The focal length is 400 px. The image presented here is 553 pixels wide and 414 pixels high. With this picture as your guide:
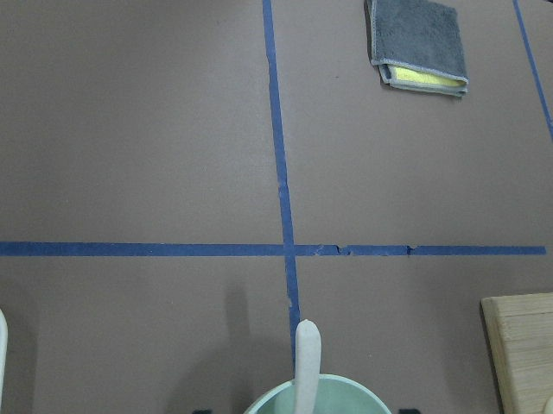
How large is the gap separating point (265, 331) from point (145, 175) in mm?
156

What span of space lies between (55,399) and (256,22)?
36.4cm

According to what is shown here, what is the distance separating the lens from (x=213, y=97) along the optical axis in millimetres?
361

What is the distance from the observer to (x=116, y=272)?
29.1 centimetres

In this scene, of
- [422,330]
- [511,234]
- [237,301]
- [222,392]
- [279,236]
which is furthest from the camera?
[511,234]

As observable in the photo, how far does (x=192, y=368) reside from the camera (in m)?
0.291

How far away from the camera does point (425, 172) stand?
1.399ft

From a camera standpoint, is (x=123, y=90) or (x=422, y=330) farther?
(x=422, y=330)

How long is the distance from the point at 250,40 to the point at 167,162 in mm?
158

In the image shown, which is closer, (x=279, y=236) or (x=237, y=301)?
(x=237, y=301)

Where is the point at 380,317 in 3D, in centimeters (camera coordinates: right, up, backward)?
(9.2, -9.7, -35.8)

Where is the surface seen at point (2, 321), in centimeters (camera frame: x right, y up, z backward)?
(-17.1, -7.0, -24.9)

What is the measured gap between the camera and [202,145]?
34.4 centimetres

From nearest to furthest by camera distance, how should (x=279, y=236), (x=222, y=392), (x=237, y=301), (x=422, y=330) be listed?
(x=222, y=392), (x=237, y=301), (x=279, y=236), (x=422, y=330)

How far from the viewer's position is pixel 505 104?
1.669ft

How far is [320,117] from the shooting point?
1.306 feet

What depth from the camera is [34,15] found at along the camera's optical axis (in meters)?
0.325

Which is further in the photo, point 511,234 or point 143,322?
point 511,234

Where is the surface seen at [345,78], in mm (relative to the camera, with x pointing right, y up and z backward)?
(72, 139, -424)

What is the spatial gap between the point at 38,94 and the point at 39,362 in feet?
0.645

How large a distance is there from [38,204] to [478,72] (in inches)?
20.04

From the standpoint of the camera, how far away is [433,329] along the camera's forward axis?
0.374m

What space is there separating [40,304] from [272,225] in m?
0.180
